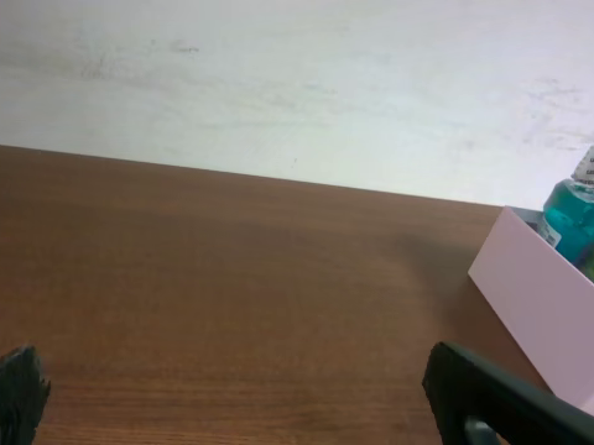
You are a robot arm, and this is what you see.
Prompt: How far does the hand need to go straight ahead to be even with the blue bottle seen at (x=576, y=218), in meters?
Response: About 0.263 m, forward only.

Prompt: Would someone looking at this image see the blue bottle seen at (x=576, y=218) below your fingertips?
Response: No.

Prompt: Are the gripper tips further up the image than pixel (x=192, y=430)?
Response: Yes.

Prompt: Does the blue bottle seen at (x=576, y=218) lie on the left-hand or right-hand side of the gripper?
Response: My answer: right.

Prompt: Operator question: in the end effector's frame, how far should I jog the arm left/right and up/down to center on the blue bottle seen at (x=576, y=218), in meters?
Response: The gripper should go 0.311 m right and 0.085 m down.

